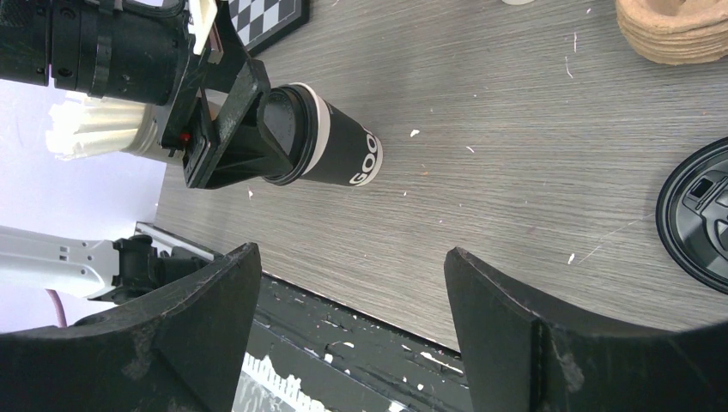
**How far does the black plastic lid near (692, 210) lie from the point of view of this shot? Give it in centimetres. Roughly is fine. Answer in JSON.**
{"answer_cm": 22}

